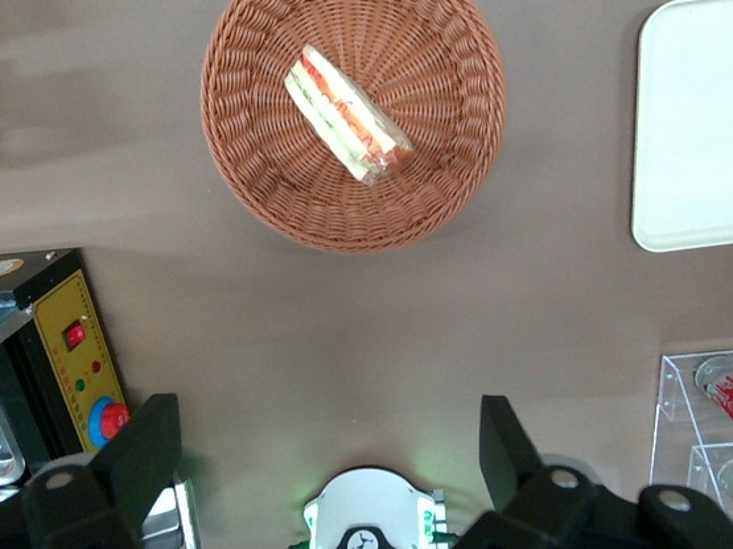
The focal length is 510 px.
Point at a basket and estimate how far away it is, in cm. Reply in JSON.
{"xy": [248, 166], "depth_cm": 53.5}
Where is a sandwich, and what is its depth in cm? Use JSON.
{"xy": [346, 115], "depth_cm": 45.0}
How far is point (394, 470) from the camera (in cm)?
71.8
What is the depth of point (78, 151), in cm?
56.8
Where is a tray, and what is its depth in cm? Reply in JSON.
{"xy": [719, 115], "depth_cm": 53.5}
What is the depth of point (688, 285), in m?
0.61
